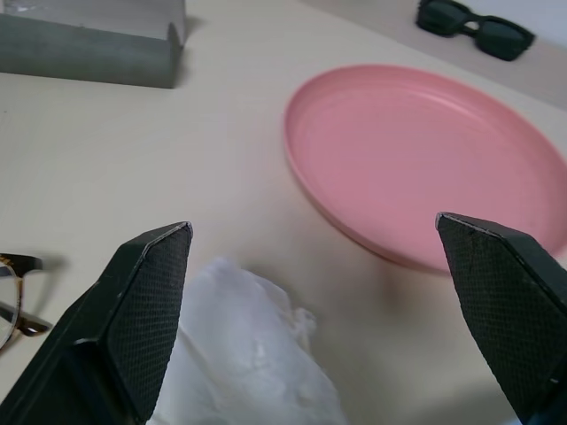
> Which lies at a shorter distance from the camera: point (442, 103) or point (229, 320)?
point (229, 320)
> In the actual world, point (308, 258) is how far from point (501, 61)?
15.9 in
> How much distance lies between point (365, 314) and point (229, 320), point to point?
2.8 in
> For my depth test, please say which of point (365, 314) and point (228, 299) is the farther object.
point (365, 314)
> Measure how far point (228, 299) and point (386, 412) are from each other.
3.1 in
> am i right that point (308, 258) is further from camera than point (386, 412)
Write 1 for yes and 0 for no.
1
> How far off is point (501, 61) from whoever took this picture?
16.6 in
